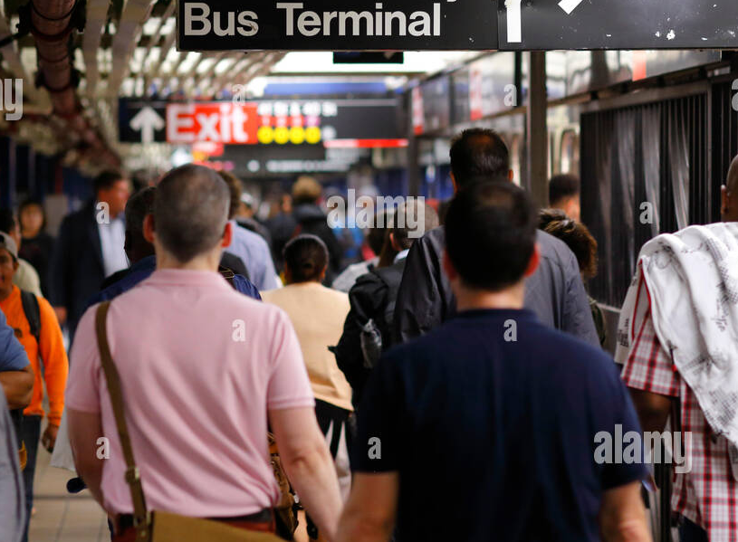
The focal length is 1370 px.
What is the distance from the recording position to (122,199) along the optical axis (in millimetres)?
9644

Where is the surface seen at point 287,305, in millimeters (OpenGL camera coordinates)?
(-401, -169, -6754)

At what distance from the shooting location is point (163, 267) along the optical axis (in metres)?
3.39

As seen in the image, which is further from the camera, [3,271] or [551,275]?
[3,271]

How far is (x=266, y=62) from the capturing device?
10.6m

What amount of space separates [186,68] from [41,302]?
581 cm

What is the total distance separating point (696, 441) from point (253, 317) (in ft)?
4.62

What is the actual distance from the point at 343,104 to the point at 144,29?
20.9 ft

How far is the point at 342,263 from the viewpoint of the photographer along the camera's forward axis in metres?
12.3

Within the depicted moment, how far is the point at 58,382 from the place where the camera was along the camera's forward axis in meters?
6.58

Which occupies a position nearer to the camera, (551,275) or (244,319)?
(244,319)

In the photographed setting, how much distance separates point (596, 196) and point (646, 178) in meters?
0.88

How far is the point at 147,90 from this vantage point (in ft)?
48.1

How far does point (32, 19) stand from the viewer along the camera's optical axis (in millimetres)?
6784

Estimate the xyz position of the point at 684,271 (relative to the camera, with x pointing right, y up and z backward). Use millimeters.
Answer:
(890, -3, -3865)

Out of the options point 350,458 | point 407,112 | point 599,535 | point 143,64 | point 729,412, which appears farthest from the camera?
point 407,112

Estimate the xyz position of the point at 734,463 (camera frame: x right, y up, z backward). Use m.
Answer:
(1.03, -0.54, -3.85)

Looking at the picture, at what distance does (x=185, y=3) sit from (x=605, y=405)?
309 cm

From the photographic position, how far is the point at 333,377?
6769 mm

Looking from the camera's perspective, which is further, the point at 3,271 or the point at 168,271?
the point at 3,271

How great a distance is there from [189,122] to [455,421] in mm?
13309

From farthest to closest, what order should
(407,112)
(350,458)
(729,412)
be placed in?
(407,112)
(350,458)
(729,412)

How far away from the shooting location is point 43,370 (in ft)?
21.9
